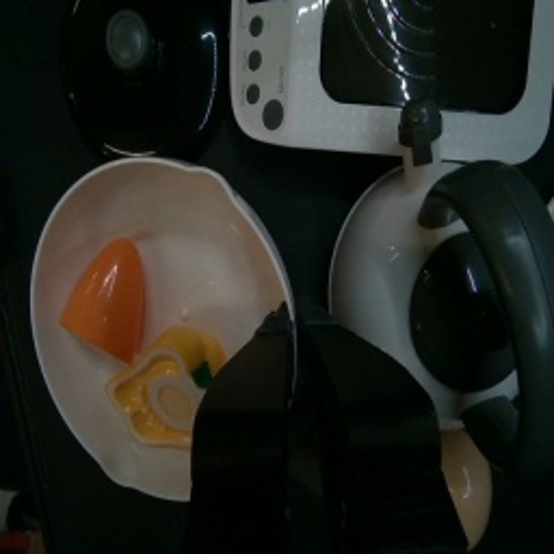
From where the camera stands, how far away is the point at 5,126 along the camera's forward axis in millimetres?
238

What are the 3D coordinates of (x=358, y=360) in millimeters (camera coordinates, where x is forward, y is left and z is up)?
(91, -21, -17)

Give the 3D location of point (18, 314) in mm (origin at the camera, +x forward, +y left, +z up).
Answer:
(239, 185, -21)

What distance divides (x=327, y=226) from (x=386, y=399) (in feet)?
0.521

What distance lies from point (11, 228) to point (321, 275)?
21.9 centimetres

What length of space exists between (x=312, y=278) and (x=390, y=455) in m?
0.160

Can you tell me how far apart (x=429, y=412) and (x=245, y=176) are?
180mm

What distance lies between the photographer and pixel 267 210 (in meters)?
0.230

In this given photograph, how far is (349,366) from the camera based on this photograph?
0.089m

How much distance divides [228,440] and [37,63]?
0.264 meters

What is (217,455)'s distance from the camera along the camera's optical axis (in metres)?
0.070

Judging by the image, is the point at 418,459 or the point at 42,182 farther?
the point at 42,182

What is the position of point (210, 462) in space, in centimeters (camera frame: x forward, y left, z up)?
(7.0, 1.4, -2.9)

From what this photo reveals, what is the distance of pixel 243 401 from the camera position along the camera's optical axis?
0.077 m

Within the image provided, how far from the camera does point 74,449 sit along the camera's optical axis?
0.241 metres

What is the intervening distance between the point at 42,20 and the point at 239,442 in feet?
0.897

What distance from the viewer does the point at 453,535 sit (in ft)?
0.204

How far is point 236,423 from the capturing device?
0.236 ft

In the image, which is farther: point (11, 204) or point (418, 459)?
point (11, 204)

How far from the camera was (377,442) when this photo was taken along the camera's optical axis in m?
0.070
